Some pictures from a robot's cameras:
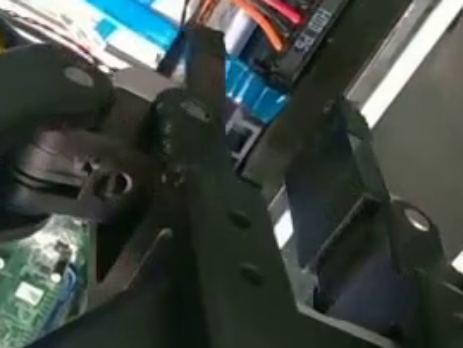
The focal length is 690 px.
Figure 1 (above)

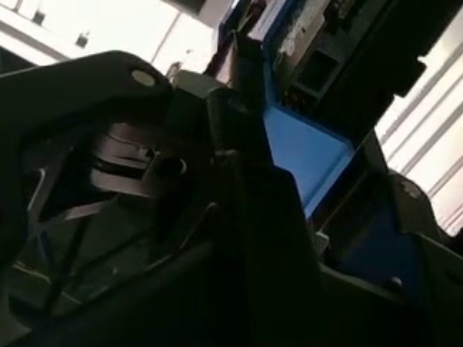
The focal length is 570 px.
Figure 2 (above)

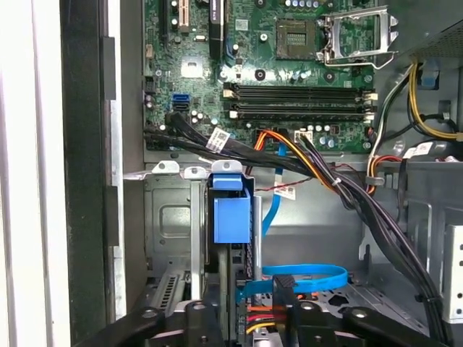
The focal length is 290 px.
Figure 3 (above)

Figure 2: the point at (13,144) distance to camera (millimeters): 80
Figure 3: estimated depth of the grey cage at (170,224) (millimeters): 316
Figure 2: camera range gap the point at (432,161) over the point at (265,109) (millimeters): 420
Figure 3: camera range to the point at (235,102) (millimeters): 296
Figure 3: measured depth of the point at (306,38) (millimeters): 302
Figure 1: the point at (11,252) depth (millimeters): 364
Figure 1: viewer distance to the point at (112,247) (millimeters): 110
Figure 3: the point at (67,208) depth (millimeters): 142
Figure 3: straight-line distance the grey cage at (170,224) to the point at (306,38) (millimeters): 248
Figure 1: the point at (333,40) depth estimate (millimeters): 162
